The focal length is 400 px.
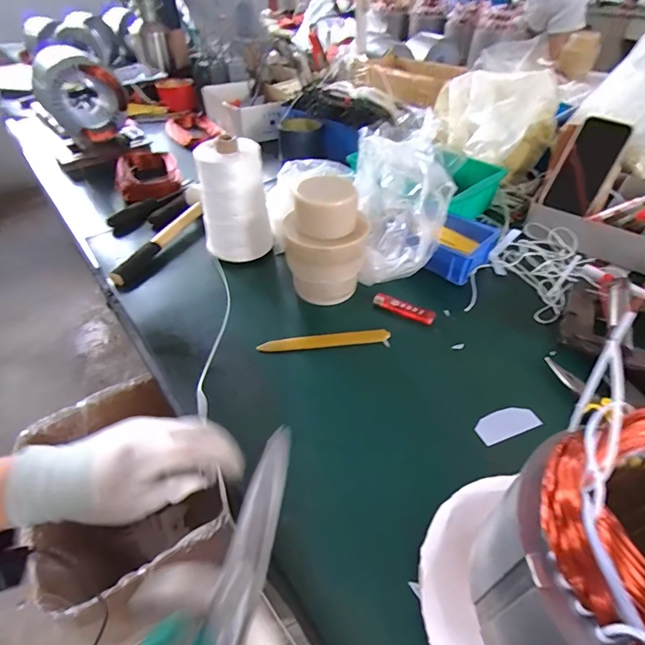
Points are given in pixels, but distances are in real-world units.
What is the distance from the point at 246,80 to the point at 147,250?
0.765 m

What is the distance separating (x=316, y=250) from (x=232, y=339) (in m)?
0.153

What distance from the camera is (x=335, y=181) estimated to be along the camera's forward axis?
504 millimetres

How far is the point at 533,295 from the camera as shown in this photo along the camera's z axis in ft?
1.900

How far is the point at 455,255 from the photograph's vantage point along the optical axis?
0.581 metres

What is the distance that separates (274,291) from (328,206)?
6.67 inches

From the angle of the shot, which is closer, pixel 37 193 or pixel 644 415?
pixel 644 415

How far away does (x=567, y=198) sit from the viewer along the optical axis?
0.644 m

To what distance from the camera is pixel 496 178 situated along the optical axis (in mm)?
697

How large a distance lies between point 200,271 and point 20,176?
1.766 meters

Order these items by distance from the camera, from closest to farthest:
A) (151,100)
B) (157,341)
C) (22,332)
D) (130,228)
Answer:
1. (157,341)
2. (130,228)
3. (151,100)
4. (22,332)

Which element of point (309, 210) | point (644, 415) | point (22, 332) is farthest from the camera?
point (22, 332)

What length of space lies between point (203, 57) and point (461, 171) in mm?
787

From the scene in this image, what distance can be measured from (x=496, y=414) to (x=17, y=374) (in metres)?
1.683

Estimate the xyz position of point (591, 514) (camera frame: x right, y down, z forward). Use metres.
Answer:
(0.123, 0.088, 0.180)

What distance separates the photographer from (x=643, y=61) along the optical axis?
2.075 feet

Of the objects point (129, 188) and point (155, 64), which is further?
point (155, 64)

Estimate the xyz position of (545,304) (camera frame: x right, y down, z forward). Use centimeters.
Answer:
(31.7, -2.5, 56.5)

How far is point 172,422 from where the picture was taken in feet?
1.123

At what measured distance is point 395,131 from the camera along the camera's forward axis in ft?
2.604

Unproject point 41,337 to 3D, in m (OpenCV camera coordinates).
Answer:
(-1.120, 0.063, 1.593)

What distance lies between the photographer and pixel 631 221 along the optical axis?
59.7 cm

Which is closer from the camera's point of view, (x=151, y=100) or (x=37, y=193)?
(x=151, y=100)
